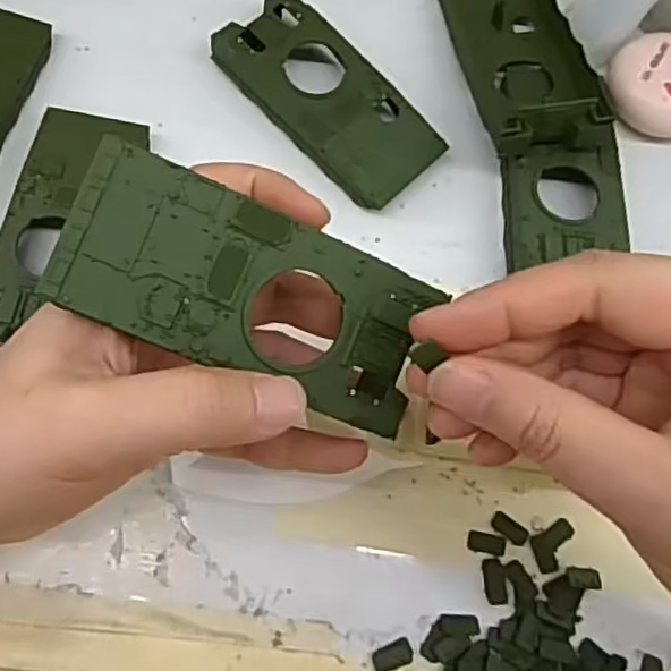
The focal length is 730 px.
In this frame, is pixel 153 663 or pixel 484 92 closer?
pixel 153 663

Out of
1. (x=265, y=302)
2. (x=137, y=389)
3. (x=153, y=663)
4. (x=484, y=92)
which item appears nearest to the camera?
(x=137, y=389)

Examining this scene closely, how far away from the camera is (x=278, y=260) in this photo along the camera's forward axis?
193 millimetres

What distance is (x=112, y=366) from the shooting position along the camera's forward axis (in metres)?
0.189

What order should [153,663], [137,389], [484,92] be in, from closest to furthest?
1. [137,389]
2. [153,663]
3. [484,92]

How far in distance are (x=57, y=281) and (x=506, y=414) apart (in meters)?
0.114

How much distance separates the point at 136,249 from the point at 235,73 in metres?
0.158

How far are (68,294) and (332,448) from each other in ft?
0.296

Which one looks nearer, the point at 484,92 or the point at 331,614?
the point at 331,614

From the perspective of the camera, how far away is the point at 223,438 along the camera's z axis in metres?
0.178

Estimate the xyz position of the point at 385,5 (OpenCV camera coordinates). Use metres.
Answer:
(0.023, -0.161, 0.349)

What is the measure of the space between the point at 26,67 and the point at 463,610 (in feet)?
0.926

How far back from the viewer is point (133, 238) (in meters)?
0.181

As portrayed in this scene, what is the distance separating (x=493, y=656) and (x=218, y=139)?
23.3cm

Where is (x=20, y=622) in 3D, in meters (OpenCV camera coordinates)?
(-0.112, 0.101, 0.253)

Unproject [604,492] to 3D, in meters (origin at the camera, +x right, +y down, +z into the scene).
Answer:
(0.059, 0.035, 0.174)

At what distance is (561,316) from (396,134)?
6.36 inches

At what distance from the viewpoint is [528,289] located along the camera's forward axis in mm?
176

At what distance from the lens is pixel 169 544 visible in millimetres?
271

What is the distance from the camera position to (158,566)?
0.269 meters

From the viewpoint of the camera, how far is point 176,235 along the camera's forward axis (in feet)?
0.602

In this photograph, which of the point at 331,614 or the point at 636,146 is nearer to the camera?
the point at 331,614

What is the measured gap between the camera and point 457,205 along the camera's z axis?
32.4 cm
